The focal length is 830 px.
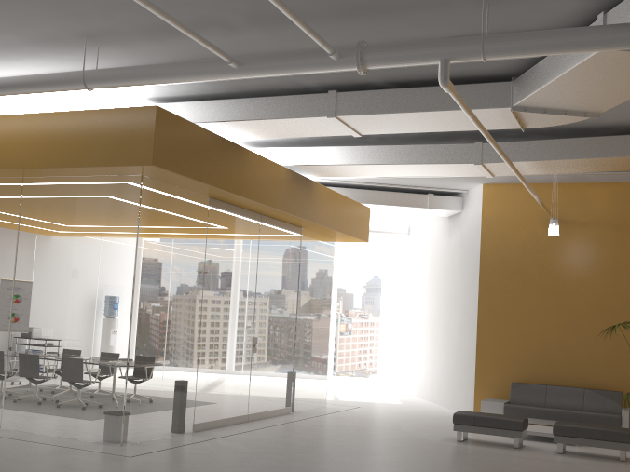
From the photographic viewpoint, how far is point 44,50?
30.4 feet

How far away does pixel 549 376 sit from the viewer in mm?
15426

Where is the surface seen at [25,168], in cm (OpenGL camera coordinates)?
(-359, 83, -1007)

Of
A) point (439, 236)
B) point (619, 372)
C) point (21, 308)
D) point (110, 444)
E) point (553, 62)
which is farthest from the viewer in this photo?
point (439, 236)

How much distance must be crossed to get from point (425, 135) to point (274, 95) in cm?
284

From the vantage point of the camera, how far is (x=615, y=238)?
15303 mm

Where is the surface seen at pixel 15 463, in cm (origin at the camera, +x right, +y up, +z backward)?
(-304, -231, -820)

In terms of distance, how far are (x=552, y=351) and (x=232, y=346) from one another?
6.41 meters

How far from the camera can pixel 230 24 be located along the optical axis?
8179 millimetres

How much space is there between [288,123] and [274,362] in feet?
15.9

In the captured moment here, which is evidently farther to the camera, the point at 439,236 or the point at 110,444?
the point at 439,236

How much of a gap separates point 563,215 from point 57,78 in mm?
10164

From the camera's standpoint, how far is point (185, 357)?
11062mm

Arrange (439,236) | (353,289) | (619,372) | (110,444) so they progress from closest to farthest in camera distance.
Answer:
(110,444), (619,372), (439,236), (353,289)

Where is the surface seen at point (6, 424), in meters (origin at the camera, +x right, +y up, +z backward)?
(-3.96, -2.43, -10.35)

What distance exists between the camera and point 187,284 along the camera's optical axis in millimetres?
11082

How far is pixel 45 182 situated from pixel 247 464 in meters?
4.49

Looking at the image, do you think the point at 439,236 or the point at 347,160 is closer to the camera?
the point at 347,160

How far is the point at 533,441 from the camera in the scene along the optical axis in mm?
12910

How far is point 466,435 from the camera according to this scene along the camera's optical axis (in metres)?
12.7

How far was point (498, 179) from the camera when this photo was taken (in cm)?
1572

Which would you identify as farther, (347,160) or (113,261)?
(347,160)

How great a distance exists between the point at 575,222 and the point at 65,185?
9.52m
